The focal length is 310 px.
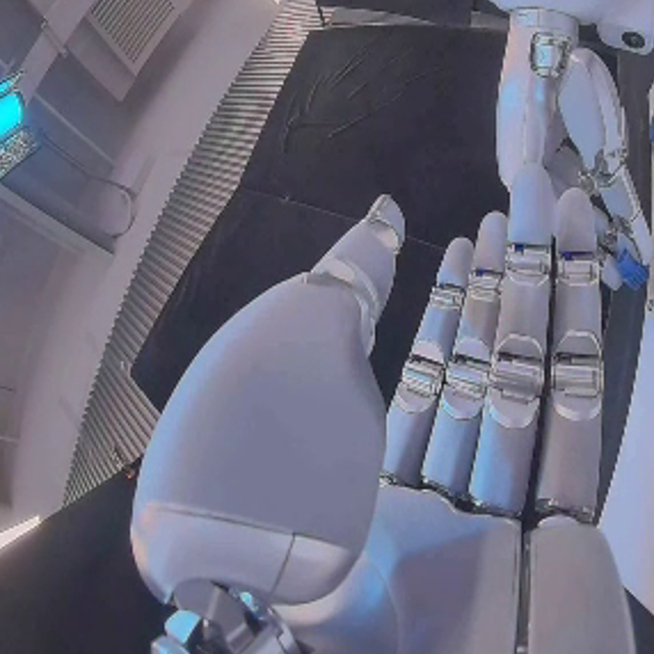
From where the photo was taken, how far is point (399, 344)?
2.438 ft

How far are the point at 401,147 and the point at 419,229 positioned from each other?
9.76 inches

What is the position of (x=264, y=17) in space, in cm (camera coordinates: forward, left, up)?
(162.2, 45.1, 161.2)

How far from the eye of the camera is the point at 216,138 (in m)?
1.447

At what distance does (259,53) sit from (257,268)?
1243 mm

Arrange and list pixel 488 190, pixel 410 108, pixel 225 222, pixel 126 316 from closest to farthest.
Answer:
pixel 488 190
pixel 410 108
pixel 225 222
pixel 126 316

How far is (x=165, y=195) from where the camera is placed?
1.529m

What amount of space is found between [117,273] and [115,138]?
0.686 metres

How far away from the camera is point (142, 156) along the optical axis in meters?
1.535

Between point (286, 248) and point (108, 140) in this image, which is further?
point (108, 140)

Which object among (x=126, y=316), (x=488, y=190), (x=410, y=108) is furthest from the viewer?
(x=126, y=316)

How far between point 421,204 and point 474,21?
0.718m

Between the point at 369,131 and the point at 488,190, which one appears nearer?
the point at 488,190

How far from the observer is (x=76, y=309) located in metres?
1.444

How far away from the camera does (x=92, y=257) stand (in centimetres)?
146.8

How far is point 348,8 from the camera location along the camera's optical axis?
1.108 meters

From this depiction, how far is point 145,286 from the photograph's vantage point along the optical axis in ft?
4.574

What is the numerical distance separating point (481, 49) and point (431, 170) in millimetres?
474

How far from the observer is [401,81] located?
925 millimetres

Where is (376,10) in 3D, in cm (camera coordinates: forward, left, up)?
(105.1, -18.9, 109.3)

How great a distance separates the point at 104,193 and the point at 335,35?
1.457 metres

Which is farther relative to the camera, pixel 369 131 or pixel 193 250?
pixel 193 250

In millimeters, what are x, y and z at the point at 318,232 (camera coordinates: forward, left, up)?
(924, 26, 231)
